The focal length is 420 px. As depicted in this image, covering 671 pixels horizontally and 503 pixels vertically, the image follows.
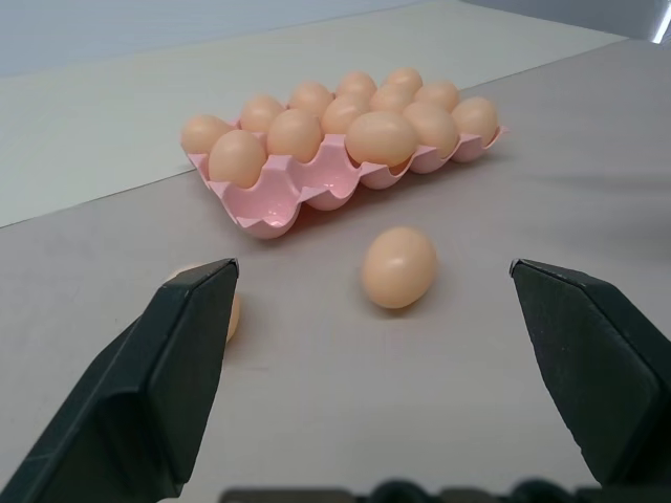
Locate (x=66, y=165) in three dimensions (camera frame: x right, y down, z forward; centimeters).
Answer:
(-22.9, -7.5, 34.6)

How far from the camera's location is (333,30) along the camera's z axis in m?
0.681

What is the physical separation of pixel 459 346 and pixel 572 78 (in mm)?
448

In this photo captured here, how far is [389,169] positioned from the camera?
0.944 feet

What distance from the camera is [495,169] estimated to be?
1.105 ft

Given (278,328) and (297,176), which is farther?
(297,176)

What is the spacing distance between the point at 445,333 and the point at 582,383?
0.451ft

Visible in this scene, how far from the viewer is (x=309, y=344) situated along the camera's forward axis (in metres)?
0.207

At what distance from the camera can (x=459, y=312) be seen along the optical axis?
0.725 ft

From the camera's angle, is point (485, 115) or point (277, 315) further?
point (485, 115)

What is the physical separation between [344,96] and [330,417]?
0.238 m

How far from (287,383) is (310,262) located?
8.3 cm

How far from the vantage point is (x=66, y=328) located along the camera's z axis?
21.3 cm

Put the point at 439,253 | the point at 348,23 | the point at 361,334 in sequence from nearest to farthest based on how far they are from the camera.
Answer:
the point at 361,334 < the point at 439,253 < the point at 348,23

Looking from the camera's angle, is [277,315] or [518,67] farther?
[518,67]

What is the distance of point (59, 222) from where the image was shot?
0.929ft

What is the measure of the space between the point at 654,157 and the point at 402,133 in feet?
0.766

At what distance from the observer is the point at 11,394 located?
183 mm

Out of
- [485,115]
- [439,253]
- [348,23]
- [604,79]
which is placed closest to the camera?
[439,253]

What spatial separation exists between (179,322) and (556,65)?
2.016 feet

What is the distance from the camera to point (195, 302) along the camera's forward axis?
76mm

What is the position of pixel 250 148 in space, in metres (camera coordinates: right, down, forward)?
(-0.058, -0.071, 0.277)

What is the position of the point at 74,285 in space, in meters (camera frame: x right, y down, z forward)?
(-0.152, 0.019, 0.237)
